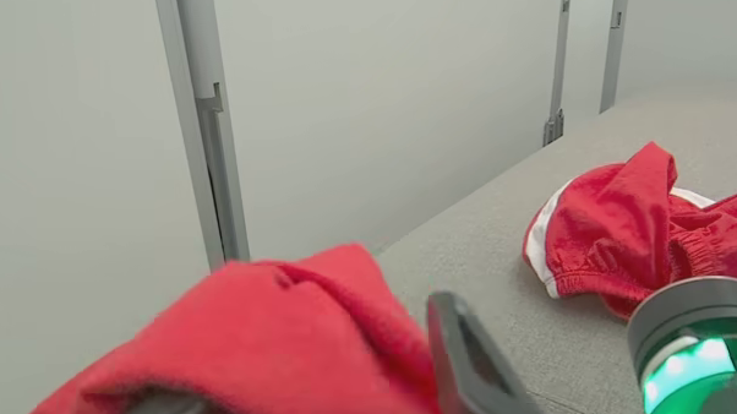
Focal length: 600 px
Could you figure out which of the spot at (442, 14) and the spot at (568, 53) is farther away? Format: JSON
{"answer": "spot at (568, 53)"}
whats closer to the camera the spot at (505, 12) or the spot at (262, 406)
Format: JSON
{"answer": "spot at (262, 406)"}
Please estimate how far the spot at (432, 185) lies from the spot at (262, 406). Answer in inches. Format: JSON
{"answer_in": 43.1}
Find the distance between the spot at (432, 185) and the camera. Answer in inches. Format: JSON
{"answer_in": 46.0}
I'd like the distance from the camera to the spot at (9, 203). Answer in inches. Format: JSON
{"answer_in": 20.8}
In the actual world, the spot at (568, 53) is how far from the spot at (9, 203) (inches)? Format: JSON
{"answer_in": 52.1}
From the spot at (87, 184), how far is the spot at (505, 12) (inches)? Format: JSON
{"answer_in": 37.4}
